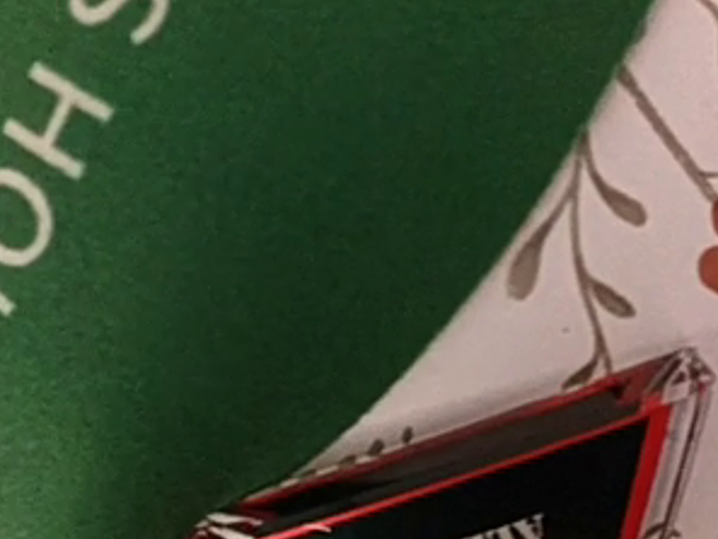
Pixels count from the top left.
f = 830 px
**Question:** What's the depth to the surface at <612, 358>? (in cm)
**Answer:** 9.2 centimetres

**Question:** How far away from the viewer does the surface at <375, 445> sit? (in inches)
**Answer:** 3.9 inches

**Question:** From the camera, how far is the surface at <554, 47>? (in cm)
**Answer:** 8.1 centimetres

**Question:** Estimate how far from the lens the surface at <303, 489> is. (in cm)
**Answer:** 10.1 centimetres

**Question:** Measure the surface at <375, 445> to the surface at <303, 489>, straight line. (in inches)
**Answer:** 0.4 inches

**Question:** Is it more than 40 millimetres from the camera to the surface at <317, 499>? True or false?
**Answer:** True

